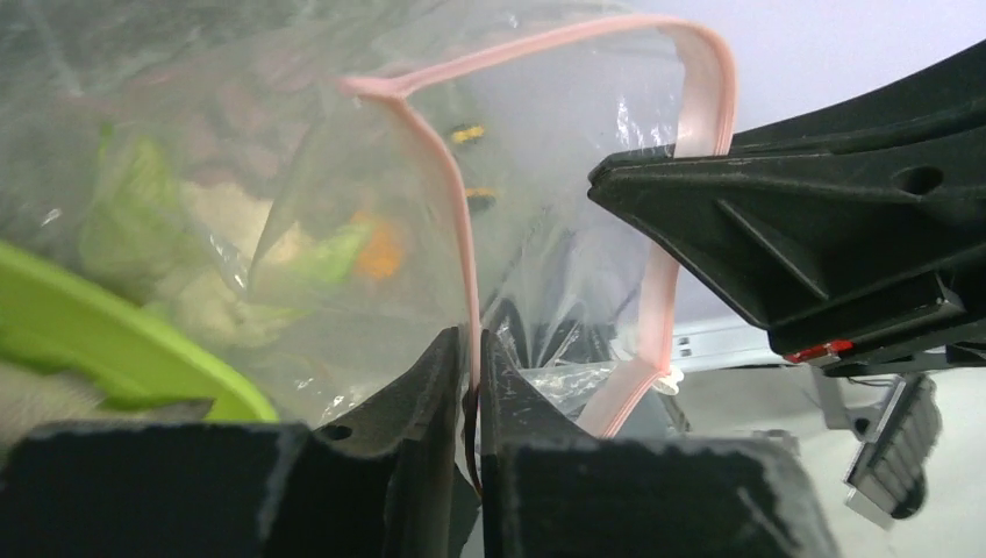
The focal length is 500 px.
Identify whether the lime-green tray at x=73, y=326 is left or right of the gripper in the image. Answer: left
What's the horizontal offset of the grey fish from the tool tip in this view, in centimeters? Answer: left 21 centimetres
After a 2 centimetres push forward along its pointing axis, is the end effector still shy of the lime-green tray? Yes or no? Answer: yes
